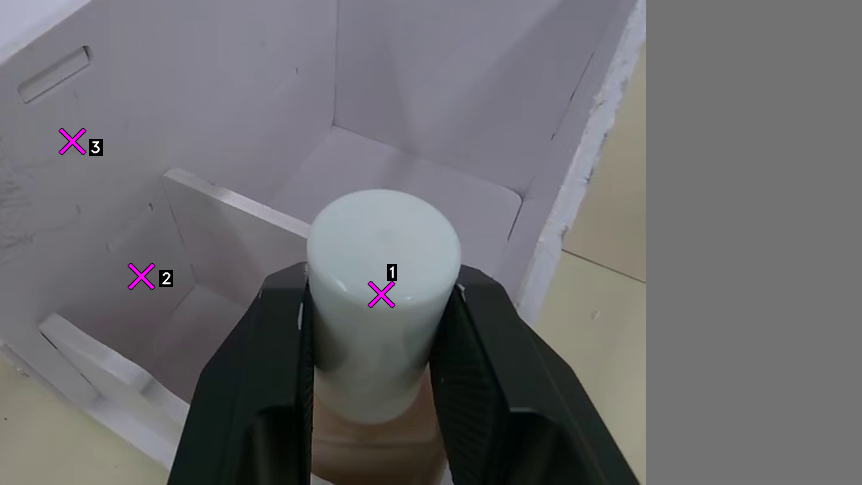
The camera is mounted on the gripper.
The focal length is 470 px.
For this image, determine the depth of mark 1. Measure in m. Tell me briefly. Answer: Estimated at 0.071 metres.
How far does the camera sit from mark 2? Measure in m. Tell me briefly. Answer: 0.164 metres or so.
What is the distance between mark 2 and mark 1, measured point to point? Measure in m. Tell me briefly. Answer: Roughly 0.117 metres in a straight line.
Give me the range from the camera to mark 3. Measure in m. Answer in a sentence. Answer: Its depth is about 0.113 metres.
